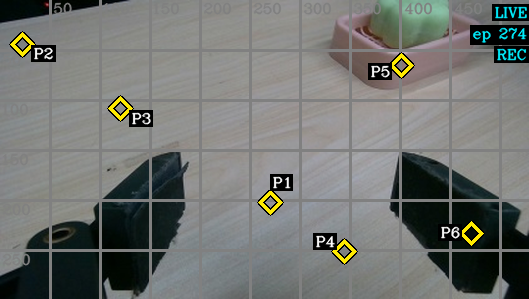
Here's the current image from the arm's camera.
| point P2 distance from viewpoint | 30 centimeters. |
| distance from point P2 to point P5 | 40 centimeters. |
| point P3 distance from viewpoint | 23 centimeters. |
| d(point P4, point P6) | 9 centimeters. |
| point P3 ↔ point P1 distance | 15 centimeters. |
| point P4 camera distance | 15 centimeters. |
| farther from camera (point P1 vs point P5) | Point P5. |
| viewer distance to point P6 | 7 centimeters. |
